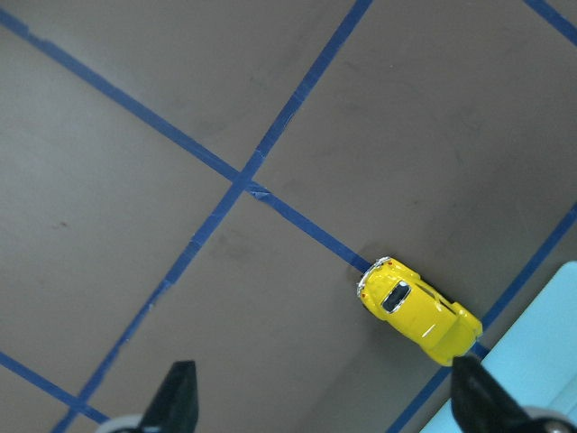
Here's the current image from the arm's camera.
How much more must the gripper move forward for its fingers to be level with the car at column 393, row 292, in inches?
6.3 in.
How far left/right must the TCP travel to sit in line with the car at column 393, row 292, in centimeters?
Right 6.7 cm.
